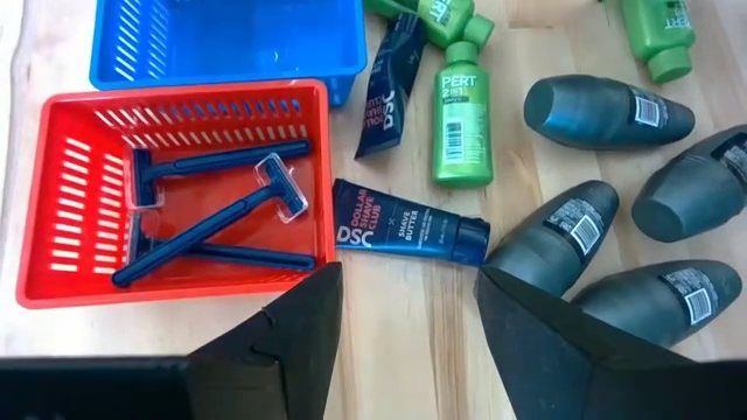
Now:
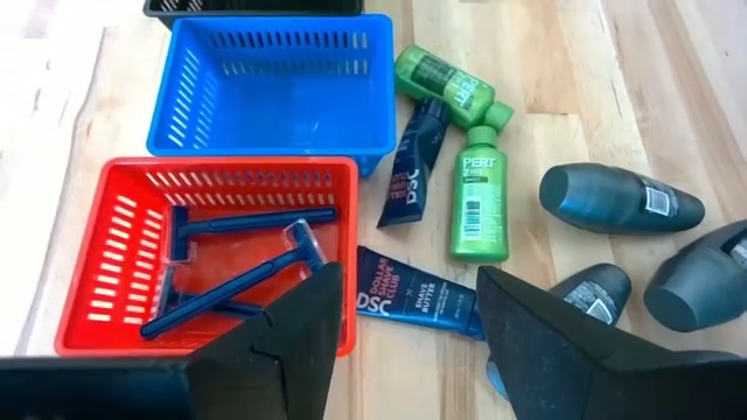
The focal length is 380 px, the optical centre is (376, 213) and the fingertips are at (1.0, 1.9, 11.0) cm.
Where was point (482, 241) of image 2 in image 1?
[465, 164]
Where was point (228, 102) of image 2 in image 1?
[181, 31]
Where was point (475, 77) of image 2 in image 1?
out of view
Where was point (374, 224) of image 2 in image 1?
[351, 155]
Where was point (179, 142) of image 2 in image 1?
[128, 76]
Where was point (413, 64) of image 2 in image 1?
out of view
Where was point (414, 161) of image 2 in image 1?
[389, 83]
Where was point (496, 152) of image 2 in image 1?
[477, 69]
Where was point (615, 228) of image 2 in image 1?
[602, 143]
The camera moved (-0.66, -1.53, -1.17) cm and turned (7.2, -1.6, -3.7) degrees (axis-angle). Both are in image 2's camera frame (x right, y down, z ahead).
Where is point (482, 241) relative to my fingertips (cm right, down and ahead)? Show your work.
Same point in image 1: (465, 164)
Lens distortion: small
Without the rotation = (465, 164) rotated by (-7.2, 1.6, 3.7) degrees = (477, 218)
Disparity in y = 218 - 241 = -23 px
Pixels from centre = 218 - 213 = 5 px
Depth = (focal length × move down - pixels from centre × move ahead) / disparity = (380 × (-1.53) - 5 × (-1.17)) / (-23) = (-581.4 - (-5.85)) / (-23) = -575.55 / (-23) = 25.0 cm
Right of the camera = (x - centre x) × depth / focal length = (482 - 376) × 25.0 / 380 = 7.0 cm
Down from the camera = (y - centre y) × depth / focal length = (241 - 213) × 25.0 / 380 = 1.8 cm
Offset = (right, down, depth) - fingertips = (7.0, 1.8, 25.0) - (1.0, 1.9, 11.0) = (6.0, -0.1, 14.0) cm
Is that point where the fingertips would close? no
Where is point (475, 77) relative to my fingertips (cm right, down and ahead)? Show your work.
Same point in image 1: out of view, so can't triangulate
Depth ≈ 29.0 cm
Right of the camera = (x - centre x) × depth / focal length = (475 - 376) × 29.0 / 380 = 7.6 cm
Down from the camera = (y - centre y) × depth / focal length = (77 - 213) × 29.0 / 380 = -10.4 cm
Offset = (right, down, depth) - fingertips = (7.6, -10.4, 29.0) - (1.0, 1.9, 11.0) = (6.6, -12.3, 18.0) cm
Is that point where the fingertips would close? no
